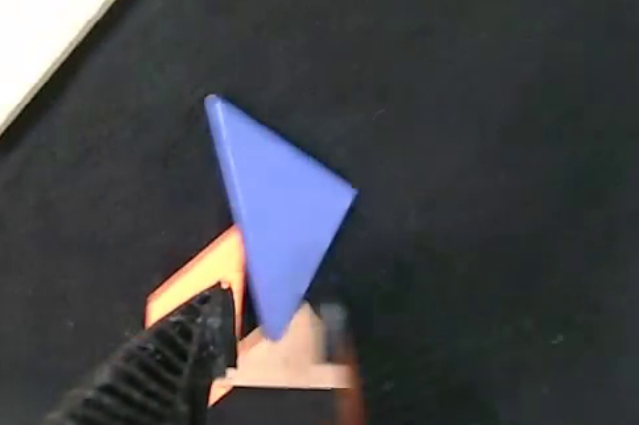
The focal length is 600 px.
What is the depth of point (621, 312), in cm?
19.5
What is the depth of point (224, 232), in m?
0.166
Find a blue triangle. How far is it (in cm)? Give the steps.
Position in the image: (290, 203)
Endpoints: (235, 219), (353, 189)
Size in pixels = sqrt((353 - 235)^2 + (219 - 189)^2) = 122 px
Physical size ≈ 3.3 cm
Distance from the camera = focal length * physical size / size in pixels = 600 * 3.3 / 122 = 16.2 cm
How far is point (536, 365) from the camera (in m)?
0.195
